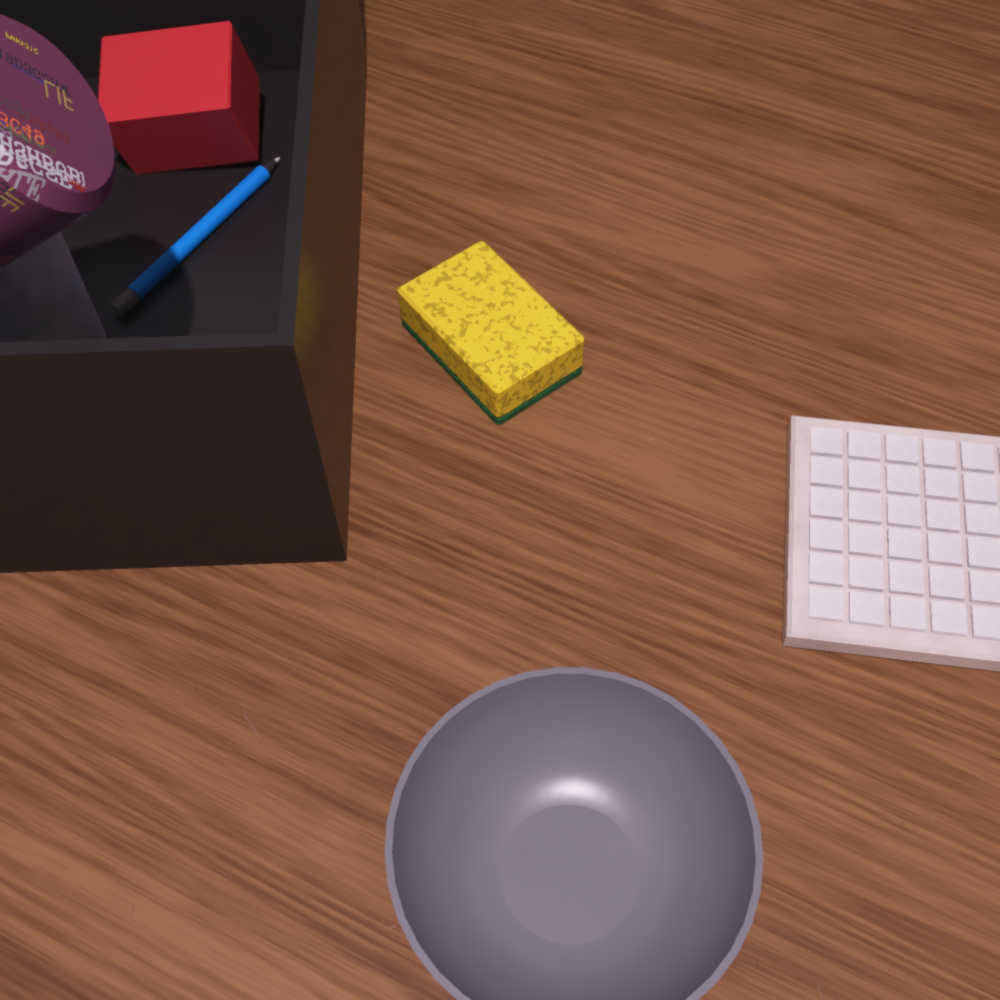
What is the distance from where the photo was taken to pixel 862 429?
0.646 metres

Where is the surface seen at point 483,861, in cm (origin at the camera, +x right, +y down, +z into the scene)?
(-0.7, 15.7, 53.8)

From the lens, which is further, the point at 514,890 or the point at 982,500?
the point at 982,500

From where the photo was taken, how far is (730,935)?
485 millimetres

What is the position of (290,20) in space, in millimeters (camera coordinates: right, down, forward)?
(-133, -305, 790)

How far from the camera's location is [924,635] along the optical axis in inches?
22.93

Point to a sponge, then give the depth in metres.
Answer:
(491,331), 0.663 metres

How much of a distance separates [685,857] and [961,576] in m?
0.194

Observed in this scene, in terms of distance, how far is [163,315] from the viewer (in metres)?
0.710

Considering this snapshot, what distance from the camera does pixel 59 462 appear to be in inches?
21.42

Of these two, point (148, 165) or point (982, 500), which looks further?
point (148, 165)

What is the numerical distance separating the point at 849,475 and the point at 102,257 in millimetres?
446

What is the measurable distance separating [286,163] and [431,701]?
0.374 metres

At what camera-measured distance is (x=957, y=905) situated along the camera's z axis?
1.738 feet

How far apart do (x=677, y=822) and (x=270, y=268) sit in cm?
39.6

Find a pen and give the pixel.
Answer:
(192, 239)

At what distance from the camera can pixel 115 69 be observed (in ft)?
2.394

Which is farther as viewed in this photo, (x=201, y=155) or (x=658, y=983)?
(x=201, y=155)

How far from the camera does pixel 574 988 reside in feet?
1.653
